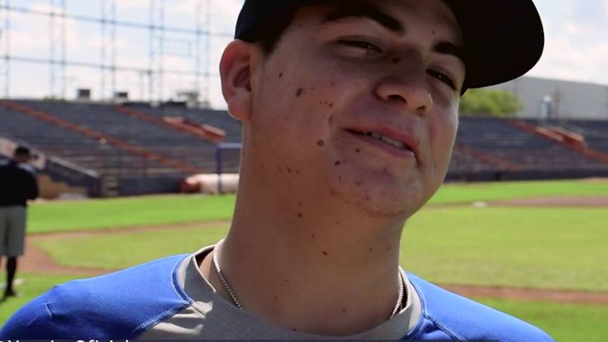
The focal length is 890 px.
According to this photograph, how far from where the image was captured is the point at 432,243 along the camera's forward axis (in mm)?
18634

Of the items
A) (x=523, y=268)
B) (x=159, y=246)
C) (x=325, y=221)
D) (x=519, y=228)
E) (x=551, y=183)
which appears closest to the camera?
(x=325, y=221)

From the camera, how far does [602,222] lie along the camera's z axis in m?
24.4

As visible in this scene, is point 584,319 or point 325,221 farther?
point 584,319

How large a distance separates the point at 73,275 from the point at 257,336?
41.8ft

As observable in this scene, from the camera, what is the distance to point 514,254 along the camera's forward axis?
16.5 meters

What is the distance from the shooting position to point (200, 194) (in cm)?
3912

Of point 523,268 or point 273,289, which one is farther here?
point 523,268

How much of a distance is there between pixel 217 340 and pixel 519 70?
2.77 feet

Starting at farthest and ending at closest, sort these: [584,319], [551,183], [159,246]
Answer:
[551,183], [159,246], [584,319]

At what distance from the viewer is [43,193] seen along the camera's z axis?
119ft

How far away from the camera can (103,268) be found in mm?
14428

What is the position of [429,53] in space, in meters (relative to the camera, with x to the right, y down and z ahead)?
(0.22, -0.21, 1.57)

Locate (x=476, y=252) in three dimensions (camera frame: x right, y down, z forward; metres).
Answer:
(3.29, 1.55, 16.92)

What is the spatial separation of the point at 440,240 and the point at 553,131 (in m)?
51.4

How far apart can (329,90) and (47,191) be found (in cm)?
3654

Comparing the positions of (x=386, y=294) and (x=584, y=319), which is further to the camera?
(x=584, y=319)

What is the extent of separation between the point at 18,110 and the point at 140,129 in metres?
6.52

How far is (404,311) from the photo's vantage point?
1.61 m

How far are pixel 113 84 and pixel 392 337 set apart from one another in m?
56.1

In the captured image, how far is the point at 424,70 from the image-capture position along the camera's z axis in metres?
1.56

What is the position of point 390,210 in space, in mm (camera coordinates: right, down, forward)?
(142, 64, 1453)

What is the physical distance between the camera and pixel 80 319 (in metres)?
1.53
